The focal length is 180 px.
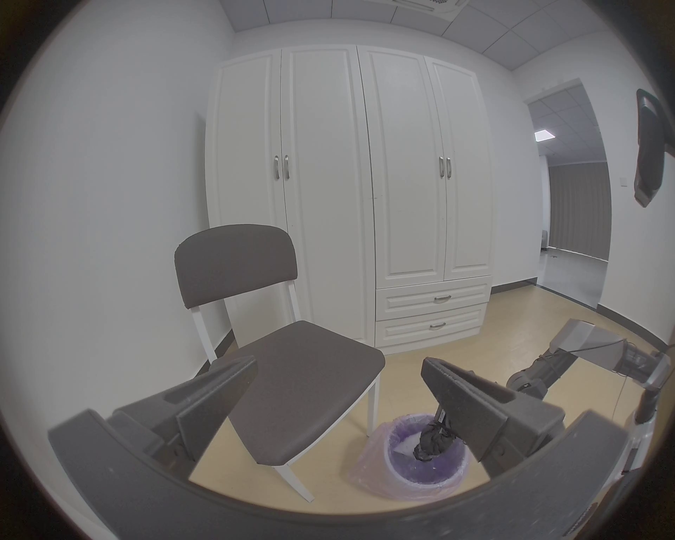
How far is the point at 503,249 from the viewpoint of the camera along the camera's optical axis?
1484 mm

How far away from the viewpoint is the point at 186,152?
0.735 meters

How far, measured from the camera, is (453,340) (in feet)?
3.439

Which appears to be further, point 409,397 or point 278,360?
point 409,397

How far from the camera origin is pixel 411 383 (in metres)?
0.795

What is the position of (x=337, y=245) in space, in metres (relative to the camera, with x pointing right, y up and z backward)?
(0.004, 0.118, -0.837)

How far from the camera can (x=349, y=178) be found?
0.764m

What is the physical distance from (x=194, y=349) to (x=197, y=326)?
0.608m

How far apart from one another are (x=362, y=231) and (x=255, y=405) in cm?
75.6

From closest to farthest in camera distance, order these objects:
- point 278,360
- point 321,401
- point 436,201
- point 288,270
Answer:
point 321,401, point 278,360, point 288,270, point 436,201

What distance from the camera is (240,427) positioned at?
10.08 inches

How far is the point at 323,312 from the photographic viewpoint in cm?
92.1

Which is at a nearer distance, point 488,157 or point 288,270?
point 288,270

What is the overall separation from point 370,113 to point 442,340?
1358 mm

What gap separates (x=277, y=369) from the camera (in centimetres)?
41.7

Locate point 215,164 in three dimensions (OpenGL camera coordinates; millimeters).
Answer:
(-580, 506, -692)

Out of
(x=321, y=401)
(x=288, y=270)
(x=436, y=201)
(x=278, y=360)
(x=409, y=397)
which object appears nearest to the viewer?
(x=321, y=401)

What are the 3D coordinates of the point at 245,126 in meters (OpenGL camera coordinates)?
(-0.430, 0.676, -0.658)

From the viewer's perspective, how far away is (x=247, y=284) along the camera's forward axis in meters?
0.517

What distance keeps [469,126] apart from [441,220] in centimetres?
60.1

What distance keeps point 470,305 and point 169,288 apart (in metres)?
1.671

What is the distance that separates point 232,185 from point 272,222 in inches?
10.45

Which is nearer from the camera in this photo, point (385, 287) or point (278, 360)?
point (278, 360)
